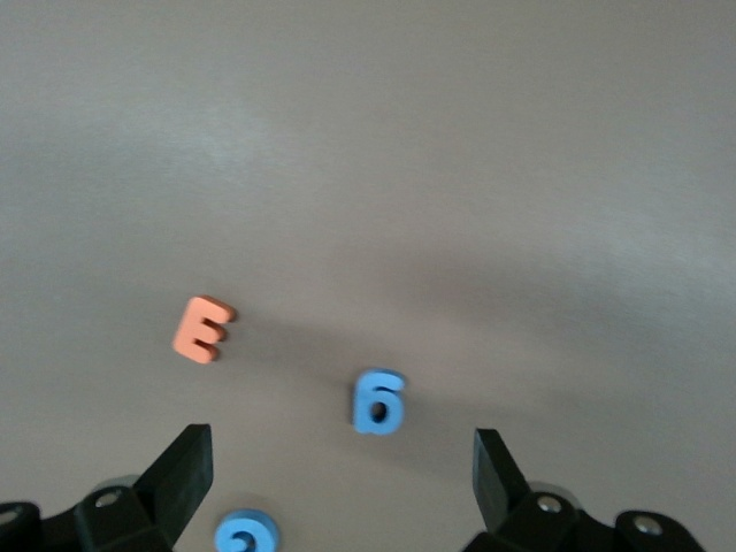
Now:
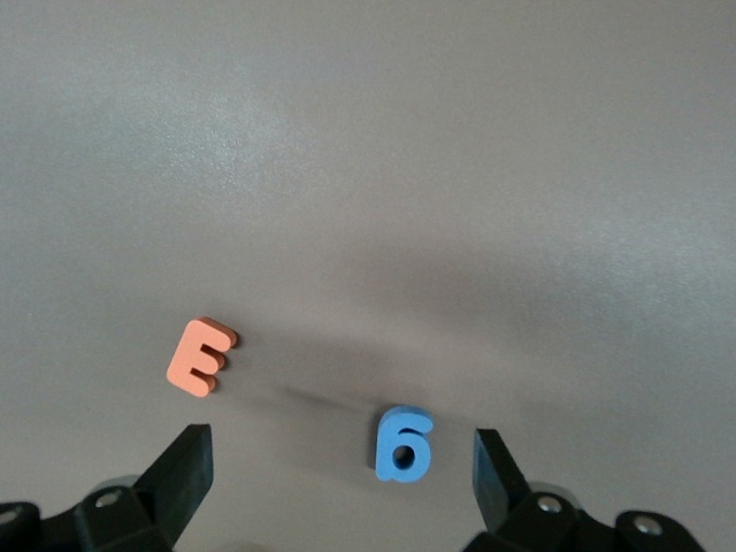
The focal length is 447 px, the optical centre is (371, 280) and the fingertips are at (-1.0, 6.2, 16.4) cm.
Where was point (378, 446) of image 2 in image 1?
[355, 402]
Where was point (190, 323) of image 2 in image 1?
[191, 300]
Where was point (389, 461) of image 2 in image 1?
[365, 416]
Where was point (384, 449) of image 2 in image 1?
[361, 405]
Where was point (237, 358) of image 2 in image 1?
[235, 330]
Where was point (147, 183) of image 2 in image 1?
[153, 182]
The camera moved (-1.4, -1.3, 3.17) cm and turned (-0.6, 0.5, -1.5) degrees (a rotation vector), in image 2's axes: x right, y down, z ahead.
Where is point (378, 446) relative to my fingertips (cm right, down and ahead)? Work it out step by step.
Match in image 1: (355, 402)
Lens distortion: small
With the camera's turn undone = (355, 402) rotated by (0.6, -0.5, 1.5) degrees = (348, 397)
Disparity in y = 397 - 446 = -49 px
Pixels from centre = 397 - 280 = 117 px
Depth = (focal length * move down - pixels from centre * move ahead) / disparity = (447 * (-1.3) - 117 * 3.17) / (-49) = (-581.1 - 370.89) / (-49) = -951.99 / (-49) = 19.4 cm
Right of the camera = (x - centre x) * depth / focal length = (378 - 371) * 19.4 / 447 = 0.3 cm
Down from the camera = (y - centre y) * depth / focal length = (446 - 280) * 19.4 / 447 = 7.2 cm
Offset = (right, down, depth) - fingertips = (0.3, 7.2, 19.4) - (-1.0, 6.2, 16.4) = (1.3, 1.0, 3.0) cm
If I closed now, would that point be between the fingertips? no
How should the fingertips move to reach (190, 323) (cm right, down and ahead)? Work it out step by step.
Match in image 1: (191, 300)
Lens distortion: small
With the camera's turn undone = (191, 300) rotated by (0.6, -0.5, 1.5) degrees = (186, 291)
Disparity in y = 291 - 323 = -32 px
Pixels from centre = 291 - 280 = 11 px
Depth = (focal length * move down - pixels from centre * move ahead) / disparity = (447 * (-1.3) - 11 * 3.17) / (-32) = (-581.1 - 34.87) / (-32) = -615.97 / (-32) = 19.2 cm
Right of the camera = (x - centre x) * depth / focal length = (190 - 371) * 19.2 / 447 = -7.8 cm
Down from the camera = (y - centre y) * depth / focal length = (323 - 280) * 19.2 / 447 = 1.8 cm
Offset = (right, down, depth) - fingertips = (-7.8, 1.8, 19.2) - (-1.0, 6.2, 16.4) = (-6.8, -4.4, 2.8) cm
If I closed now, would that point be between the fingertips? no
